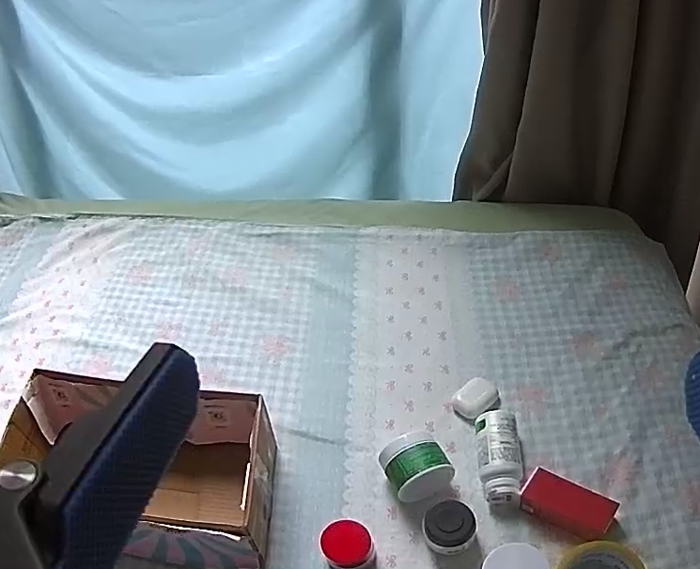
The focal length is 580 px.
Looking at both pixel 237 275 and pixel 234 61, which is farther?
pixel 234 61

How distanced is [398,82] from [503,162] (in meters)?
0.289

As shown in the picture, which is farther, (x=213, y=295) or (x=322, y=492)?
(x=213, y=295)

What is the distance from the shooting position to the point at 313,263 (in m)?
0.937

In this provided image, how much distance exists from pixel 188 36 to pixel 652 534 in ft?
3.886

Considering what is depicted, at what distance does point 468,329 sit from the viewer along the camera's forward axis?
0.811 m

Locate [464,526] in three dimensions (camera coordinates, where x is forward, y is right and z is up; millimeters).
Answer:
(554, 109, -254)

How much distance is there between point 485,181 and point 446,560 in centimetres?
72.5

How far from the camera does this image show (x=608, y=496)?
0.586 m

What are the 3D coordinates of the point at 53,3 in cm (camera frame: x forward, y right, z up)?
(106.8, -70.2, 58.9)

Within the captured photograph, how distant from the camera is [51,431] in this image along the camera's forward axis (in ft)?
2.188

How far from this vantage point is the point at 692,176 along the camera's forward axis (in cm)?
90.8

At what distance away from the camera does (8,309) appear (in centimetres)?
88.2

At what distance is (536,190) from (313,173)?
1.667 feet

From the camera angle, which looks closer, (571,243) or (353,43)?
(571,243)

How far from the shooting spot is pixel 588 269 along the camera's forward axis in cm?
87.2

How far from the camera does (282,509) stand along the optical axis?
0.631 meters

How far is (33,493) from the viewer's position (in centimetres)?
7.6

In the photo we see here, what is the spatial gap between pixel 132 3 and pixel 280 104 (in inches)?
15.85

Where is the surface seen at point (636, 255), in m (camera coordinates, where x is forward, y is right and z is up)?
(0.894, 0.484, 0.038)

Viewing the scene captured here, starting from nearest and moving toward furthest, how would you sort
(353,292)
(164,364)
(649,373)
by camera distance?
(164,364)
(649,373)
(353,292)

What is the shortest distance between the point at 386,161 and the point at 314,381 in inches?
25.24

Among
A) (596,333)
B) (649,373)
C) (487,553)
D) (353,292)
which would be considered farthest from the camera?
(353,292)
